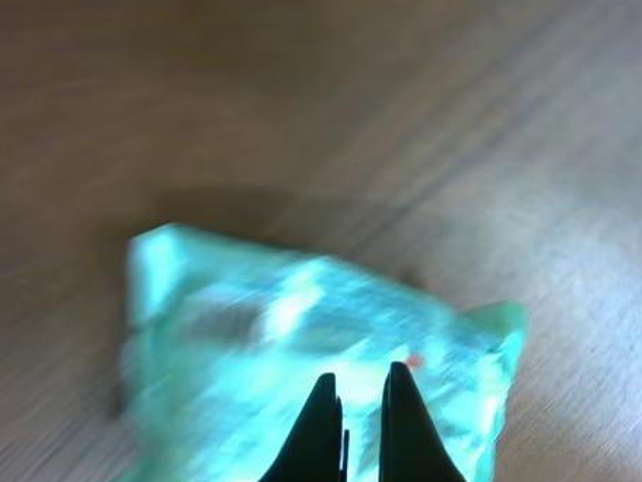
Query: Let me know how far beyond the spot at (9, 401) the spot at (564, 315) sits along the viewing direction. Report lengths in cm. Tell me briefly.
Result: 5.8 centimeters farther.
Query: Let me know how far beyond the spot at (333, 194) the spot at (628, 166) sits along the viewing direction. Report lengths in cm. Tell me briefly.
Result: 3.6 centimeters farther.
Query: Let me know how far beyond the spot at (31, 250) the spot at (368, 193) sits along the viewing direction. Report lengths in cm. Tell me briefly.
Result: 2.5 centimeters farther.
